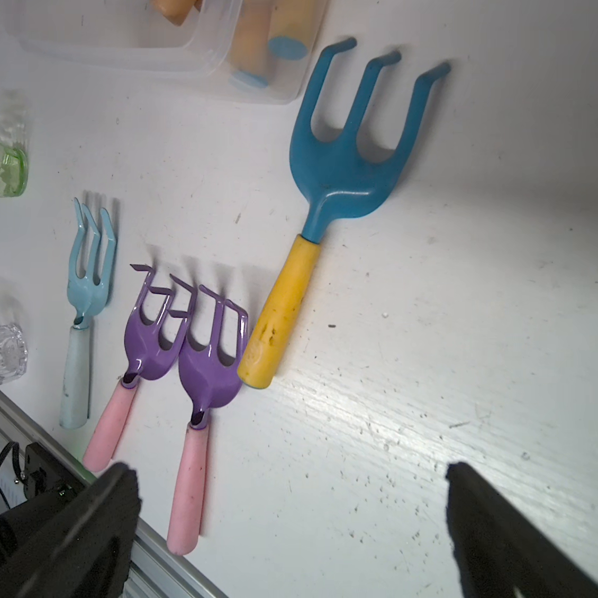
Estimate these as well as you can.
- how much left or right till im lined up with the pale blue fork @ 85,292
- 20.2 cm to the left.
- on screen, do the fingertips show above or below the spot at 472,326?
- Below.
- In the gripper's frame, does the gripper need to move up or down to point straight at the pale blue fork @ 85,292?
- Down.
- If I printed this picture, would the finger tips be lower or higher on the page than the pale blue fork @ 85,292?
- Lower.
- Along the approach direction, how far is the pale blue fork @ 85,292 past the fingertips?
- Around 25.2 cm.
